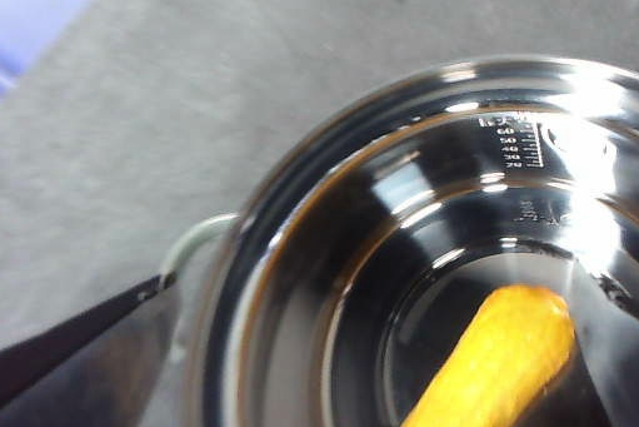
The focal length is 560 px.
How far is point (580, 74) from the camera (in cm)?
22.4
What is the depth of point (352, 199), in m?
0.267
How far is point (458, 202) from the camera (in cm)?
28.7
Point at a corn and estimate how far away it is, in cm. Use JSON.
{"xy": [500, 375], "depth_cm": 23.3}
